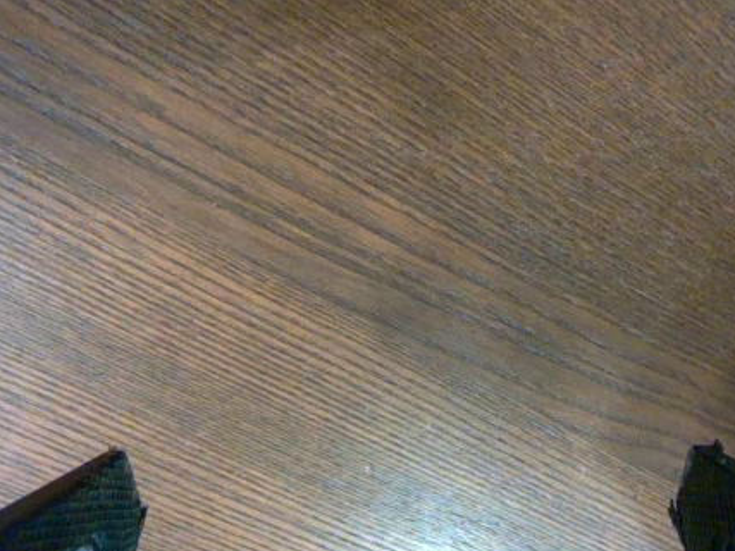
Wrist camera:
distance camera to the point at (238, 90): 5.4 in
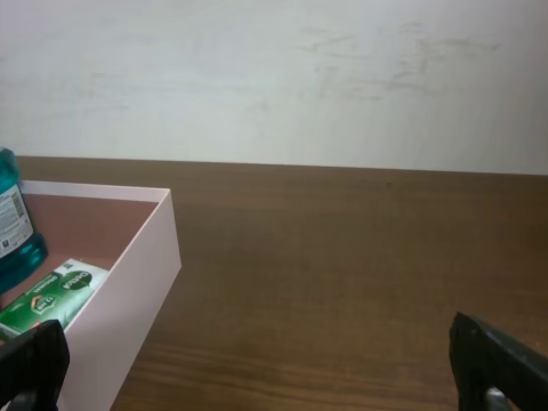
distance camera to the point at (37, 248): 14.7 in
